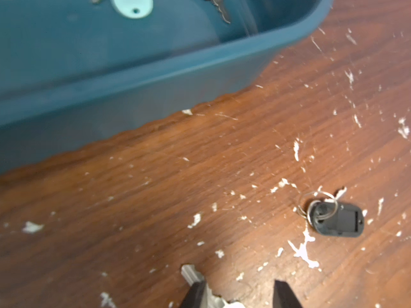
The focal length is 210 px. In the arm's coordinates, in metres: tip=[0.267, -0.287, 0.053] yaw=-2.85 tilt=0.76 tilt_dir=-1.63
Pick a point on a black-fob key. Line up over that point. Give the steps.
Black-fob key: at (338, 219)
Where the gripper would land: (216, 264)
Error right in the image ≈ 0.091 m
Error up in the image ≈ 0.023 m
Image right, in the arm's axes = (cos(yaw), sin(yaw)) = (cos(-2.85), sin(-2.85)) = (-0.958, -0.287)
Image up, in the arm's axes = (-sin(yaw), cos(yaw)) = (0.287, -0.958)
Move = error right × image right + error up × image up = 0.091 × (-0.958, -0.287) + 0.023 × (0.287, -0.958) = (-0.081, -0.048) m
Goal = tip + move = (0.267, -0.287) + (-0.081, -0.048) = (0.186, -0.335) m
Length of the move = √((-0.081)² + (-0.048)²) = 0.094 m
Lined up already (within 0.02 m)? 0.094 ≥ 0.02, so no
